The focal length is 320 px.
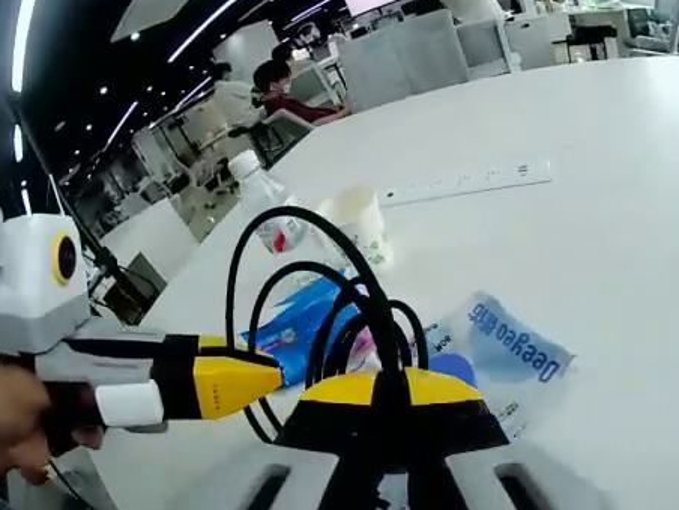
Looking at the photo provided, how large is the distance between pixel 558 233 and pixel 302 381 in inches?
11.96

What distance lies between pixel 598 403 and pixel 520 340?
82 millimetres

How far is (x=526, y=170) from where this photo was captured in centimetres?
37.3

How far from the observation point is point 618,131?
32.7cm

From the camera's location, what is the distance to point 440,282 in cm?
31.4

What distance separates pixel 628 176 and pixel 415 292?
312mm

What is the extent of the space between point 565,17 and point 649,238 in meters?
3.062

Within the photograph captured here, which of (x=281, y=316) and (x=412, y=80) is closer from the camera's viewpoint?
(x=281, y=316)

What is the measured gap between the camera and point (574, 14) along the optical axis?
1.625 metres

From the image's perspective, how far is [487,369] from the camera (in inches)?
8.29

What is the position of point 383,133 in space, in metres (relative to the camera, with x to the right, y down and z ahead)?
(0.107, -0.304, 0.749)

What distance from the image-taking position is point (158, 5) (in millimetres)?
2490

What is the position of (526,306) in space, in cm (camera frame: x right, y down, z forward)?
(16.1, 4.8, 24.2)

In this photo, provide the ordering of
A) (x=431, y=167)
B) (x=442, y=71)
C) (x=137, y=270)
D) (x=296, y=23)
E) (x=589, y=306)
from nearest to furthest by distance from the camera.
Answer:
(x=589, y=306) < (x=431, y=167) < (x=442, y=71) < (x=137, y=270) < (x=296, y=23)

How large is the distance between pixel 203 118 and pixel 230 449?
5.350 metres

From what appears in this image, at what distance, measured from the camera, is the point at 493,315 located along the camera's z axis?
23.0 cm

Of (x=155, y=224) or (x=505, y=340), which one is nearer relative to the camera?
(x=505, y=340)

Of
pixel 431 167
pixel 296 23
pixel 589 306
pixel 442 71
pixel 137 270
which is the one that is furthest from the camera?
pixel 296 23

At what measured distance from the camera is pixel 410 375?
0.108 meters

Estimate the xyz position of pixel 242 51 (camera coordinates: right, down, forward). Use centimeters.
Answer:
(-172.1, -325.3, 428.9)

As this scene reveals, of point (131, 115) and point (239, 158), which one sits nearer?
point (239, 158)

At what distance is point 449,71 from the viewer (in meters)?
0.969

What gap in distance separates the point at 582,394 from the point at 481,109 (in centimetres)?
64.0
